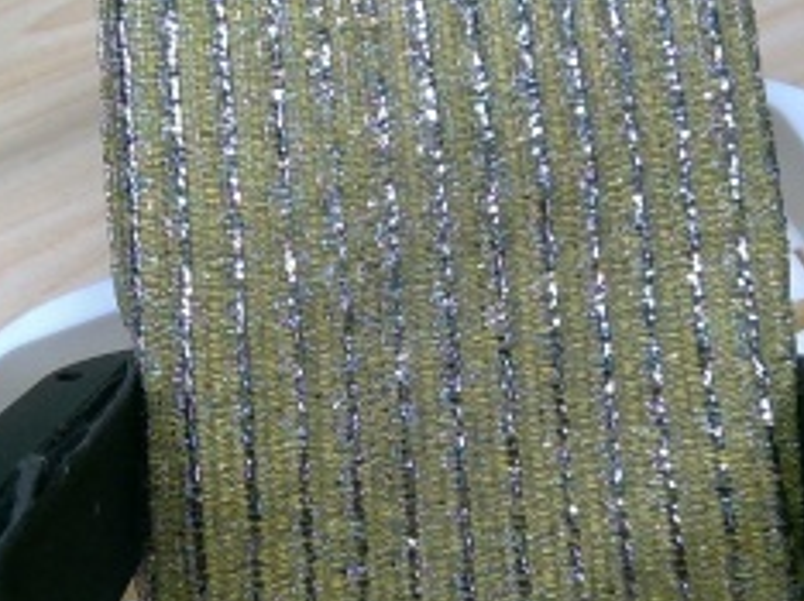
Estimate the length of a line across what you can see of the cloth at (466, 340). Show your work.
Actual size ≈ 7.5 cm
Opposite edges: (139, 352), (791, 329)
Apparent size = sqrt((791 - 139)^2 + (352 - 329)^2) = 652 px
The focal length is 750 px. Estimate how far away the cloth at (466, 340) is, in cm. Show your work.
Depth = focal length * actual size / apparent size = 750 * 7.5 / 652 = 8.6 cm
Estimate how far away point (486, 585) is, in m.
0.083
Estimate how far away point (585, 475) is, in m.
0.084
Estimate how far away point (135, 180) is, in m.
0.086
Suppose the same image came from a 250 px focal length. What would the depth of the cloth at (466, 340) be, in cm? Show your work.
Depth = focal length * actual size / apparent size = 250 * 7.5 / 652 = 2.9 cm
